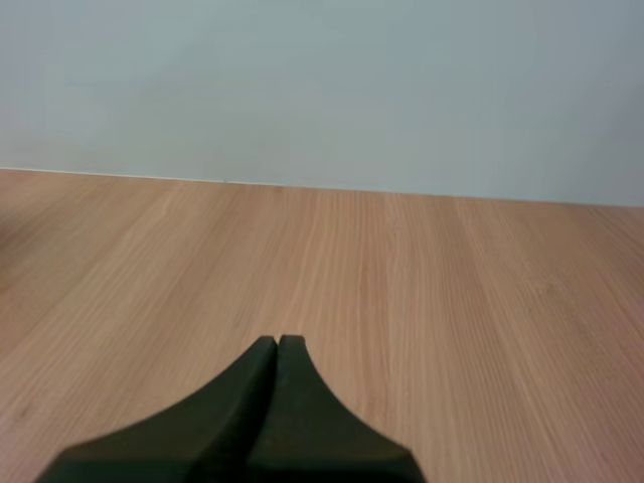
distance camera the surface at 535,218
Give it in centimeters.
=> Approximately 44.0 centimeters.
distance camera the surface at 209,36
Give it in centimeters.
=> Approximately 40.2 centimeters.
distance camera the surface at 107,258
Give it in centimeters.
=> Approximately 36.8 centimeters.
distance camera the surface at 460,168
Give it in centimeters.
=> Approximately 46.1 centimeters.
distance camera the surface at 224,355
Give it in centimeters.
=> Approximately 27.7 centimeters.
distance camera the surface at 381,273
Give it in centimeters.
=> Approximately 35.5 centimeters.
